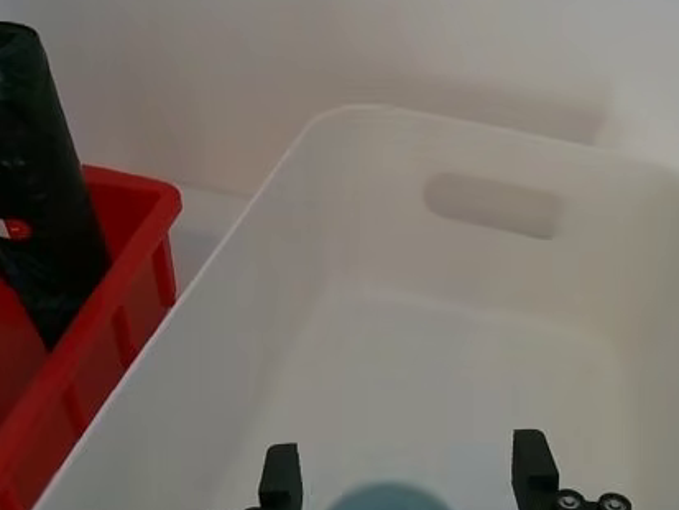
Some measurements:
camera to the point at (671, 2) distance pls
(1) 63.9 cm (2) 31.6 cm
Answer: 2
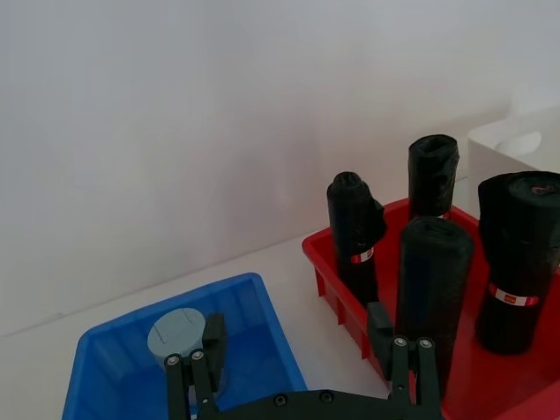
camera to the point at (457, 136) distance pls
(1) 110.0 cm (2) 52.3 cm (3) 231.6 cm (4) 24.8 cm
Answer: 2
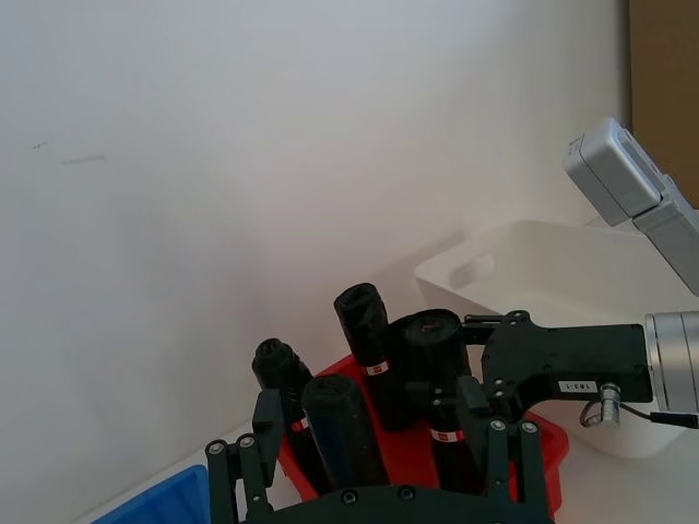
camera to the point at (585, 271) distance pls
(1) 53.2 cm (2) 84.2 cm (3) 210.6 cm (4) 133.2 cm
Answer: 1
